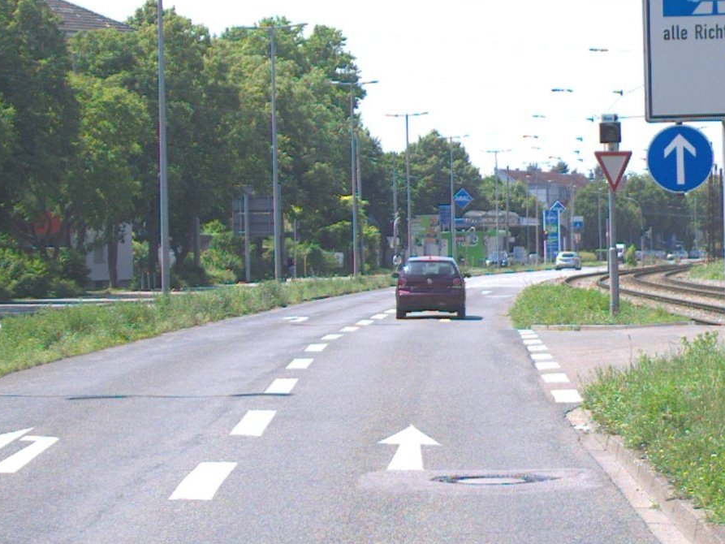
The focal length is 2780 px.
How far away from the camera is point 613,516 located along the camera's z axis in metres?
15.6

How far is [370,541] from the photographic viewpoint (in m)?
14.5

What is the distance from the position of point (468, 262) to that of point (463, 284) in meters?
0.74

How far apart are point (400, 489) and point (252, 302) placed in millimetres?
50538

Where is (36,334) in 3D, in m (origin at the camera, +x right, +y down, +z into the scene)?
(-4.62, 0.89, 39.63)

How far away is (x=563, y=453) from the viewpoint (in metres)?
20.3

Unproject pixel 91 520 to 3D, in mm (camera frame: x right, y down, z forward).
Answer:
(-1534, 1397, 15760)

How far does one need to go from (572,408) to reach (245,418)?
3.07m

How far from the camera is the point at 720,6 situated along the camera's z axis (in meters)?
24.2

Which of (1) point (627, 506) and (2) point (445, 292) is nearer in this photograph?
(1) point (627, 506)

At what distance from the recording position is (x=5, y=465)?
19.6 meters

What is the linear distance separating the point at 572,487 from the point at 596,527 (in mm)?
2254

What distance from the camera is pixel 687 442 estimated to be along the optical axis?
1787cm

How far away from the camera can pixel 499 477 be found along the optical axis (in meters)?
18.3

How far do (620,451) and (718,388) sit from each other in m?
1.41

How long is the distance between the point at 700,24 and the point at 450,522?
32.1ft

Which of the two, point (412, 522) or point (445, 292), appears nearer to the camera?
point (412, 522)

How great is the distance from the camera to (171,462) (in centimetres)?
1970

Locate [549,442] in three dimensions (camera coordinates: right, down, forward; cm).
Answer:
(146, 133, 2177)

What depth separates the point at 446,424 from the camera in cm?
2386
